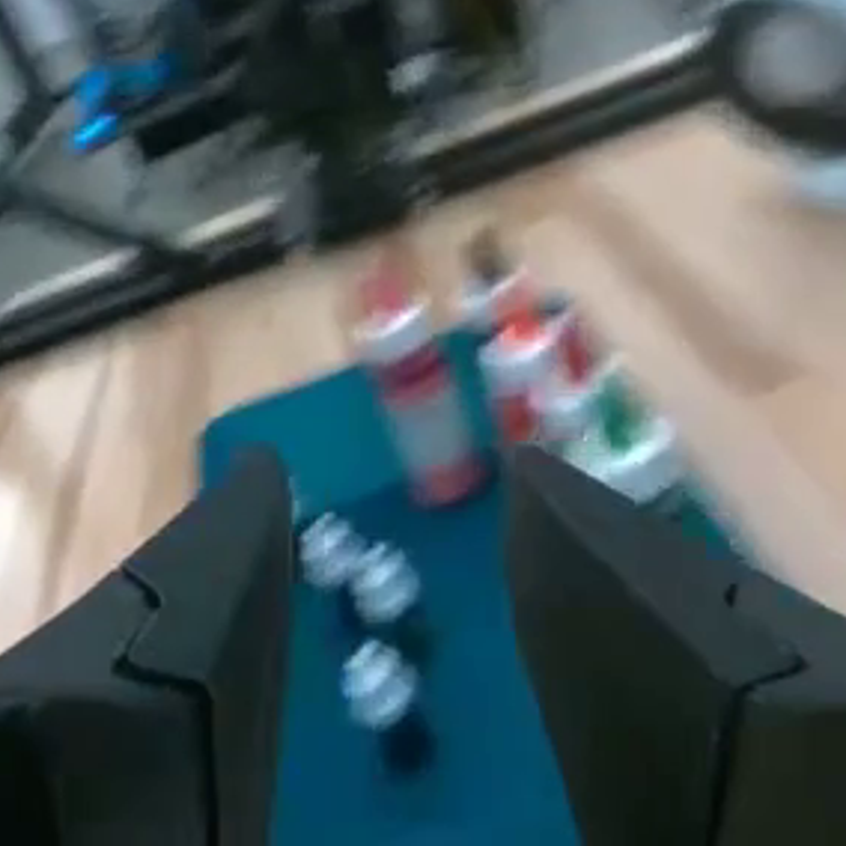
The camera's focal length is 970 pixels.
The real-world width of the pink-labelled bottle at (397, 335) is close to 33 millimetres.
Judging from the image, the pink-labelled bottle at (397, 335) is about 114 millimetres long.
From the viewpoint of this photo, the pink-labelled bottle at (397, 335) is 423 millimetres away.
